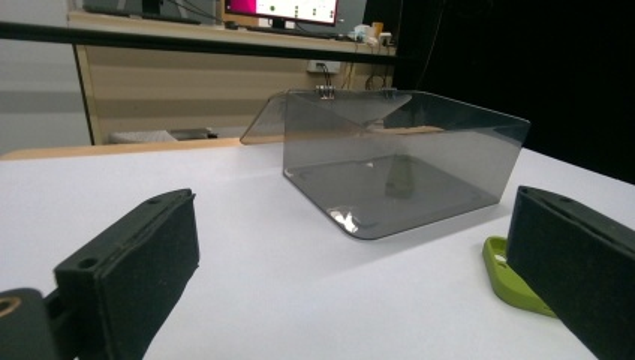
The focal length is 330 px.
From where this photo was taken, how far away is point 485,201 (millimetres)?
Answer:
367 mm
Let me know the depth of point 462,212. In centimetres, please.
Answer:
35 cm
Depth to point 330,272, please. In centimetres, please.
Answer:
24 cm
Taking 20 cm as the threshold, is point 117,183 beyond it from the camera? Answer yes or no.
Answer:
yes
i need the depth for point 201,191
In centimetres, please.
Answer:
33 cm
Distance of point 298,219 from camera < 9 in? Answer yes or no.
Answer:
no
